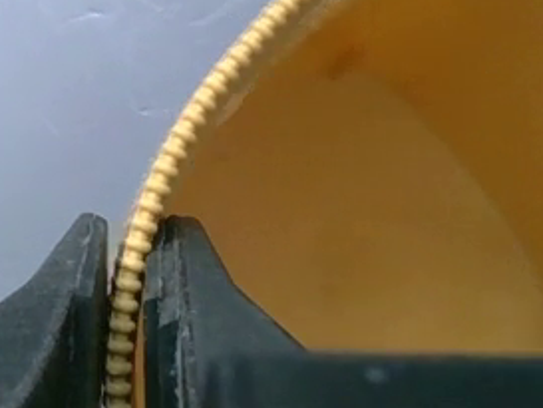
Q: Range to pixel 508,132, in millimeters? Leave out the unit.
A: 238
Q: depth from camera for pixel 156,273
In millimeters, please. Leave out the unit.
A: 117
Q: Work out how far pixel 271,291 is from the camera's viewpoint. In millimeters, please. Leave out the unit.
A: 201
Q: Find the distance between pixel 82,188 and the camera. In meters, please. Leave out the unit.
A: 0.618
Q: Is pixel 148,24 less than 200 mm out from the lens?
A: no
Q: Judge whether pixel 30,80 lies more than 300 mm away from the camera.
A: yes
